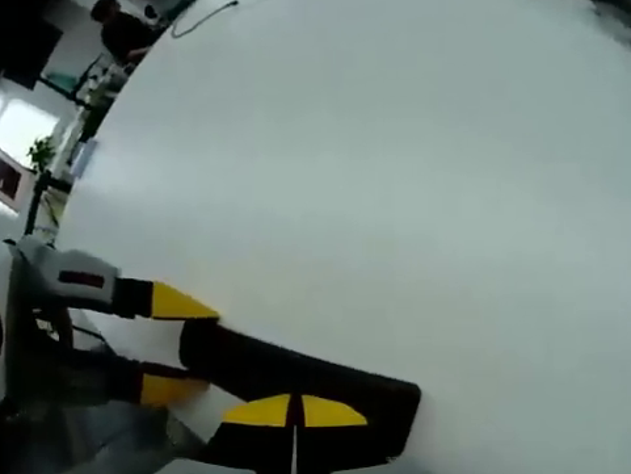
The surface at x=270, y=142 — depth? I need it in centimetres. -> 20 cm
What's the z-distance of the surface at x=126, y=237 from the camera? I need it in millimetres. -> 265 mm
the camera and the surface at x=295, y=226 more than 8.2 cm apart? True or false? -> true
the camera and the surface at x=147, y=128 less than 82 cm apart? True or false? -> true
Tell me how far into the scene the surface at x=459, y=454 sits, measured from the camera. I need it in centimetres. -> 9 cm
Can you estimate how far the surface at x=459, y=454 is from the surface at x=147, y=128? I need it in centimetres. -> 49 cm
